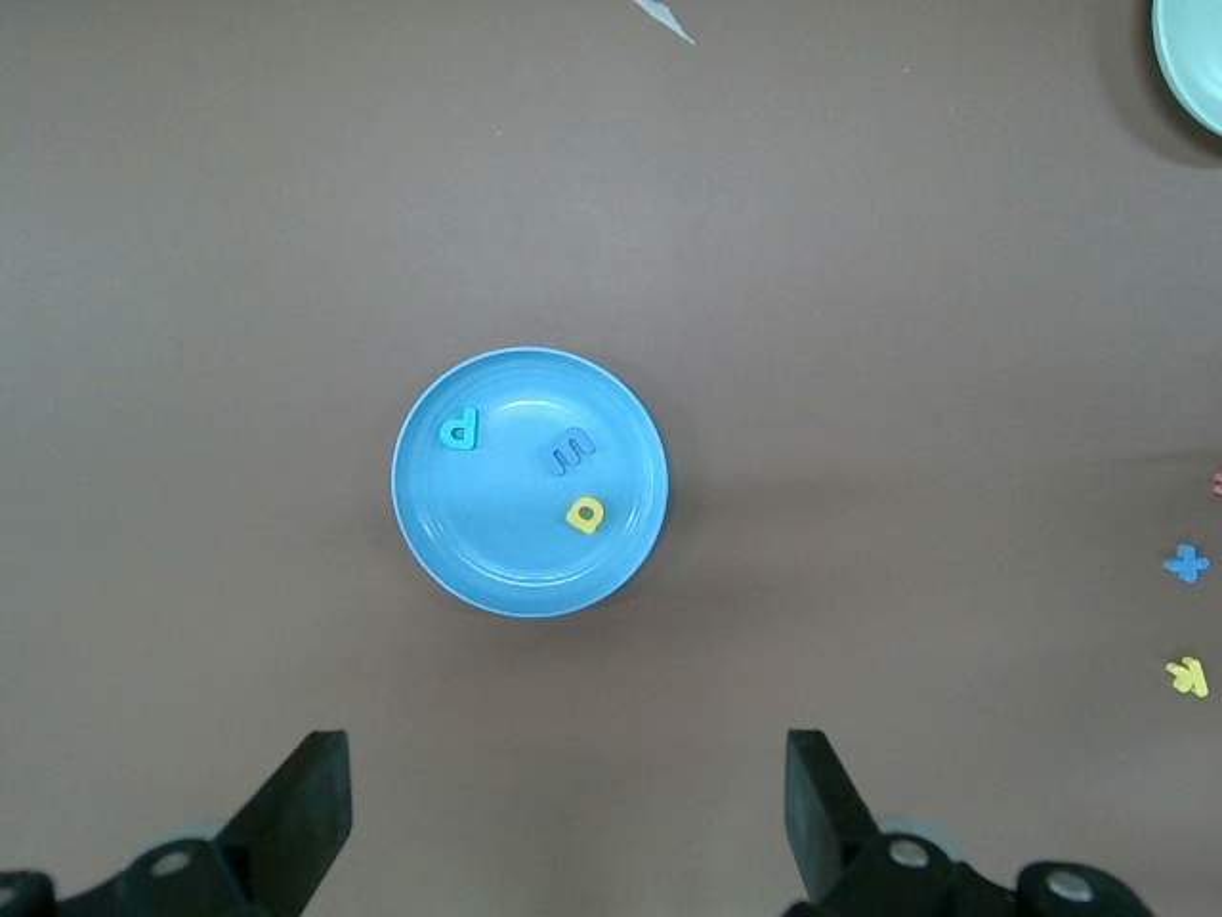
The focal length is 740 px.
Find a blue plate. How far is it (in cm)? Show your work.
Pixel: (518, 545)
Edges: (392, 482), (669, 482)
Size in pixels = 669 - 392 = 277 px
Real size ≈ 19.9 cm
Depth = focal length * real size / size in pixels = 740 * 19.9 / 277 = 53.2 cm
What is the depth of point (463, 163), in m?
0.518
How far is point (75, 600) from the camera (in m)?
0.567
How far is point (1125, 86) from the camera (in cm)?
51.4
